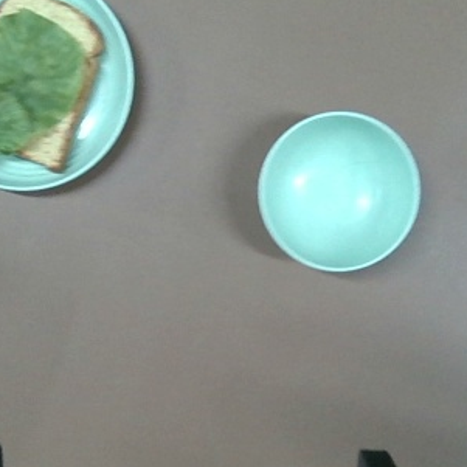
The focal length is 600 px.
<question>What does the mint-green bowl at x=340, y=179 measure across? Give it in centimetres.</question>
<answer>Approximately 13.7 centimetres.</answer>
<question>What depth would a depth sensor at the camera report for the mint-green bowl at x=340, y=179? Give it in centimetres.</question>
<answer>Approximately 55.2 centimetres.</answer>
